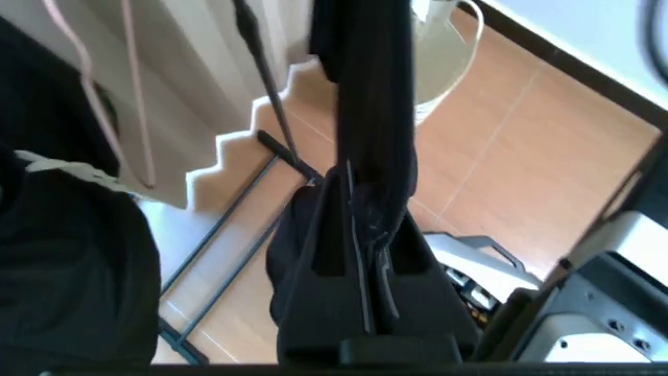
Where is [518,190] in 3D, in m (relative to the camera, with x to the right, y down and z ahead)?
(0.706, 0.012, 1.275)

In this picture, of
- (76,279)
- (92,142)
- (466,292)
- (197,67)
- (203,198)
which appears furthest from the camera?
(203,198)

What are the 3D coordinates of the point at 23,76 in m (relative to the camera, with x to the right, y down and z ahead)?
(-0.394, -0.142, 0.438)

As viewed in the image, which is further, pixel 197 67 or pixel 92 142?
pixel 197 67

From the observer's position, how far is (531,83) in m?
1.38

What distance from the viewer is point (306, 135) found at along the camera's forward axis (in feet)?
4.39

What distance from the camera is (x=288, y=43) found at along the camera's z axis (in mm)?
1222

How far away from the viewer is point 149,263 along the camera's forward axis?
21.36 inches

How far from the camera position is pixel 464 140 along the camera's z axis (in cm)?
132.9

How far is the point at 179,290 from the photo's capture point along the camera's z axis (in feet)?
3.98

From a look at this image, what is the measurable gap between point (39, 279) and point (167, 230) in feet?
3.08

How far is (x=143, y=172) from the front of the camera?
949 millimetres

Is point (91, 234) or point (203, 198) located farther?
point (203, 198)

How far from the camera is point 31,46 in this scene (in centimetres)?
45.7

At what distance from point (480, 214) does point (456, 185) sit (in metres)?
0.14

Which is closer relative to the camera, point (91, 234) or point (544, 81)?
point (91, 234)

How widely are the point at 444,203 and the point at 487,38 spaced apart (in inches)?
29.52

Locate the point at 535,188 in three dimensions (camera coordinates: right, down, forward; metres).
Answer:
(0.773, 0.004, 1.274)

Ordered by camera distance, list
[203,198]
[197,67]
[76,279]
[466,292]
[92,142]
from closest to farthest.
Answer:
[76,279]
[92,142]
[197,67]
[466,292]
[203,198]

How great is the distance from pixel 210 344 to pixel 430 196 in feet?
3.09

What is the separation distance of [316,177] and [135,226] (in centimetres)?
79.3

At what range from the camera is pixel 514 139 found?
1324 mm

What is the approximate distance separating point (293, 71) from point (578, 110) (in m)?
1.15
